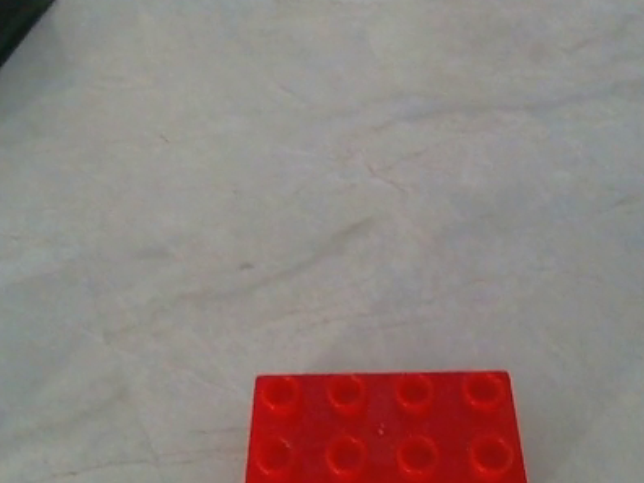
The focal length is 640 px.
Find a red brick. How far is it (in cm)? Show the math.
Pixel: (386, 446)
Edges: (248, 446), (521, 446)
Span in pixels = 521 − 248 = 273 px
Real span ≈ 6.3 cm
Depth = focal length × real span ÷ span in pixels = 640 × 6.3 ÷ 273 = 14.8 cm
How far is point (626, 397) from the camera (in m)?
0.170
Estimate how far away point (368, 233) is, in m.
0.216
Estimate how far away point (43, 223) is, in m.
0.236
